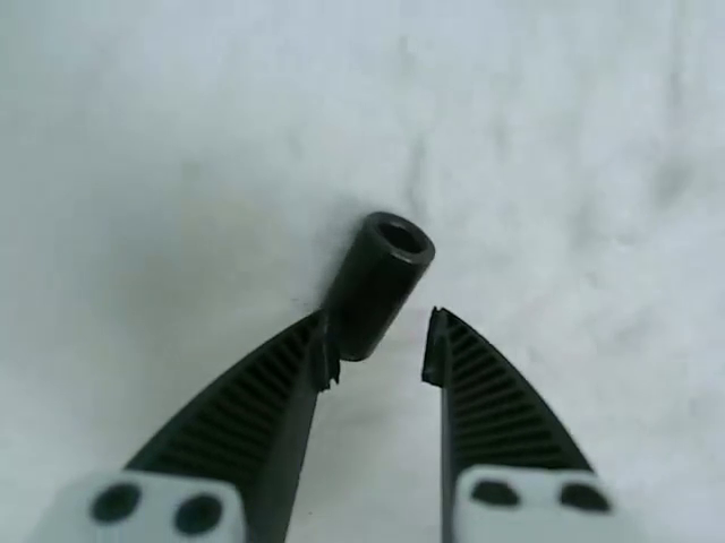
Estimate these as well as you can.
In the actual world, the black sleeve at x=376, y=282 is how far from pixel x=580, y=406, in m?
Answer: roughly 0.081 m
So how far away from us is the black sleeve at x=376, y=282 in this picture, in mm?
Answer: roughly 118 mm
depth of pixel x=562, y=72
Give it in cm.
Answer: roughly 11.1 cm
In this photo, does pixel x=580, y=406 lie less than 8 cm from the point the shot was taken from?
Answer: no
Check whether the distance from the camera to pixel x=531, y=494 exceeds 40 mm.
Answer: yes
